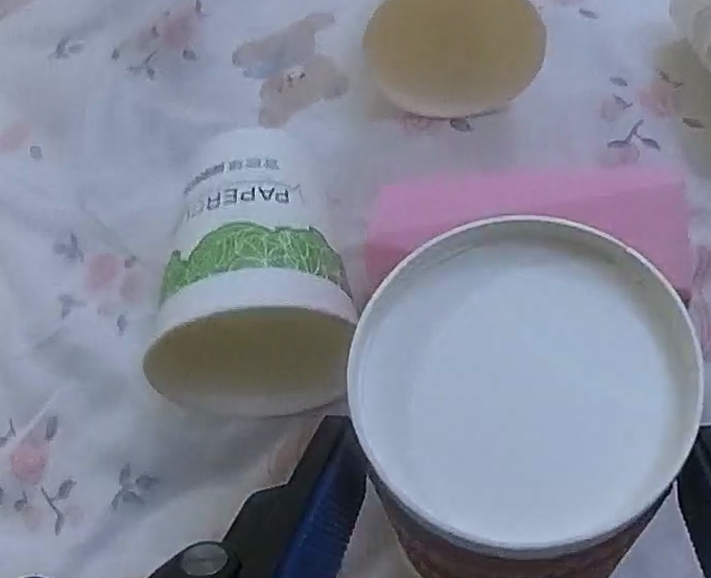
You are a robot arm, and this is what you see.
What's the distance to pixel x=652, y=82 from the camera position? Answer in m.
0.243 m
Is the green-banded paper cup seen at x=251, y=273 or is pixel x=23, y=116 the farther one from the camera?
Pixel x=23, y=116
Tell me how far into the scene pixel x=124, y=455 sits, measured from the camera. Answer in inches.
9.2 in
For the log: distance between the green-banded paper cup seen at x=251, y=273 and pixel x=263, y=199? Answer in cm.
3.1 cm
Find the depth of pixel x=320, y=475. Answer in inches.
4.0 in
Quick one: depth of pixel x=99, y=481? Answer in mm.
230 mm
